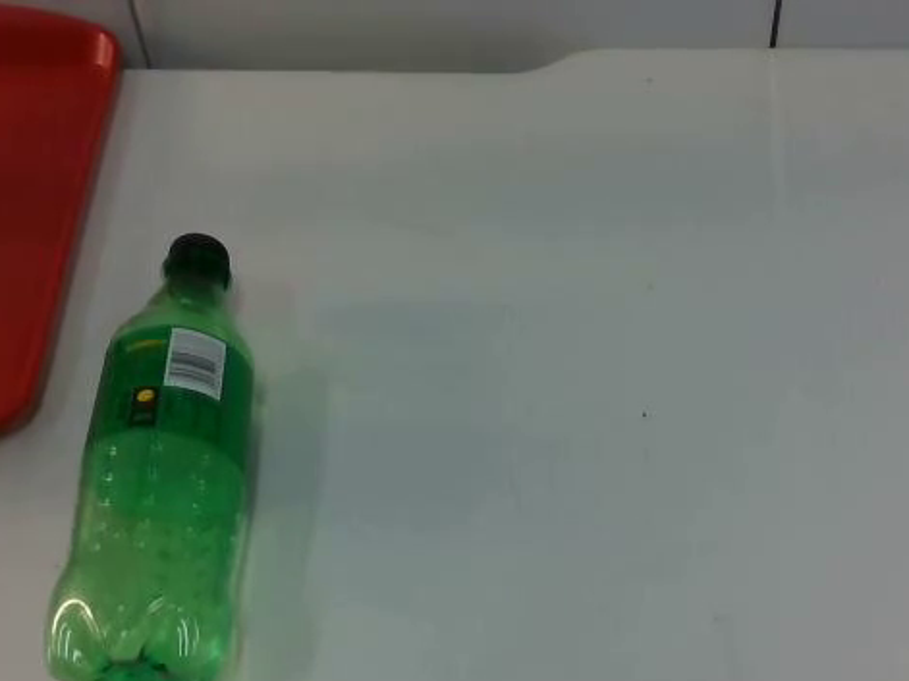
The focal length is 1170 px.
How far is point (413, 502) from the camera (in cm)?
50.6
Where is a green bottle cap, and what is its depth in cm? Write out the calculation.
Pixel: (199, 255)
Endpoints: (169, 252), (228, 262)
Span in the image = √((228 - 169)² + (262 - 252)²) = 60 px
Actual span ≈ 2.7 cm
Depth = focal length × actual span / span in the image = 1170 × 2.7 / 60 = 52.6 cm
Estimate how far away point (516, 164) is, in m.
0.659
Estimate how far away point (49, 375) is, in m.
0.566
